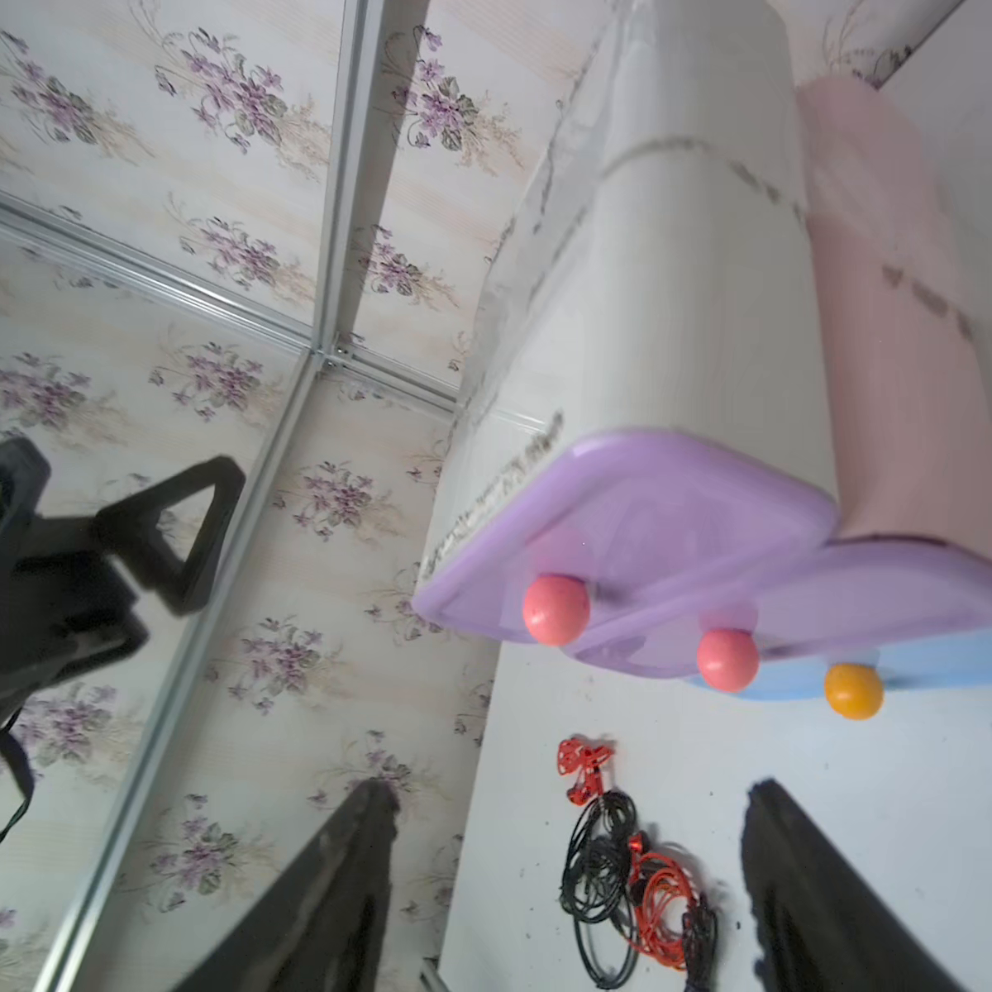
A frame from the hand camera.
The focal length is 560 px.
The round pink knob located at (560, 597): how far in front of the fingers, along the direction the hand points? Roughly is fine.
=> About 3 in.
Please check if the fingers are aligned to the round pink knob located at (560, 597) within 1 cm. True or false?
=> False.
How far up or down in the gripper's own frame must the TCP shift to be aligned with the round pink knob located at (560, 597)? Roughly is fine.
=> Down: 1 in.
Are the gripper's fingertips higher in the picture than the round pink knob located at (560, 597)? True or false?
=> False.
